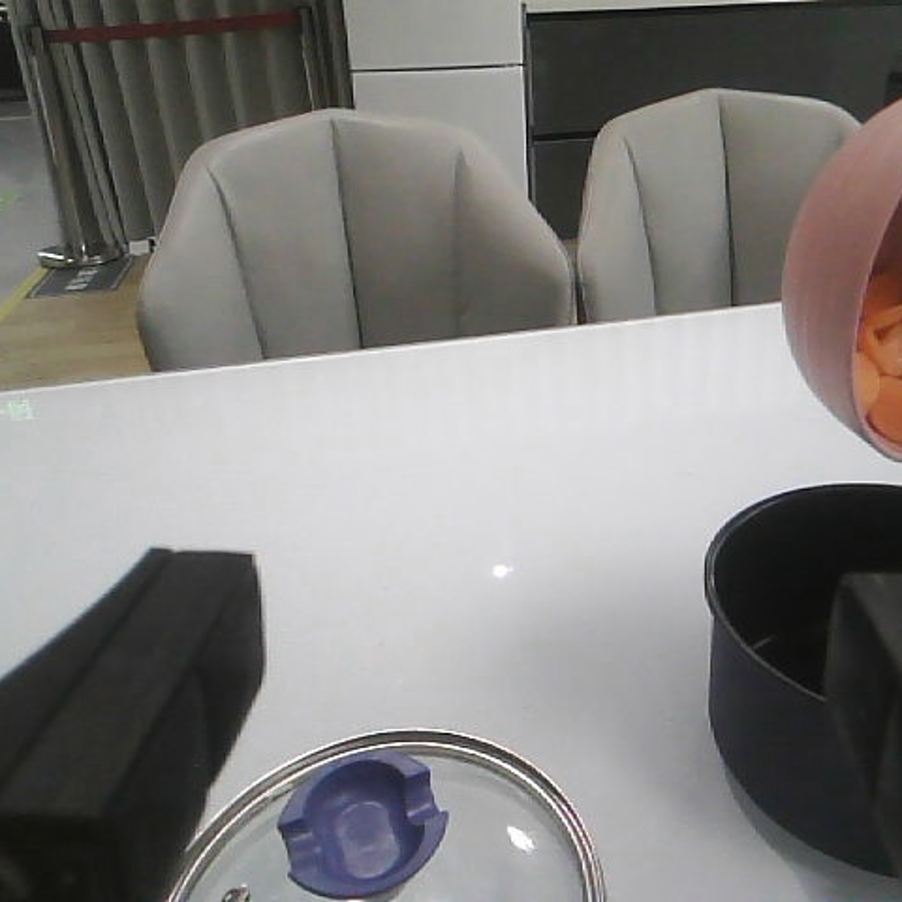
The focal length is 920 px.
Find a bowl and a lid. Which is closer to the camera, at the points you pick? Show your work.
Bowl: pixel (887, 207), depth ≈ 27.1 cm
Lid: pixel (399, 816), depth ≈ 34.7 cm
Comparison: 27.1 < 34.7
Closer to the camera: bowl
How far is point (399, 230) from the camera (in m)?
1.11
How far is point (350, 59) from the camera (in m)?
2.86
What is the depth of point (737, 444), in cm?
69.8
